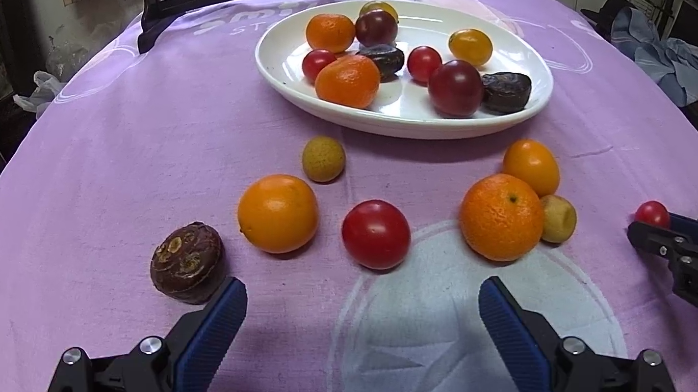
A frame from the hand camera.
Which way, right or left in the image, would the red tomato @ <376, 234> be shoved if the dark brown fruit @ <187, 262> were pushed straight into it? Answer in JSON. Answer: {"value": "right"}
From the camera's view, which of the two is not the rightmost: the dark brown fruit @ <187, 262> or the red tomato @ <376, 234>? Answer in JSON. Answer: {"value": "the dark brown fruit"}
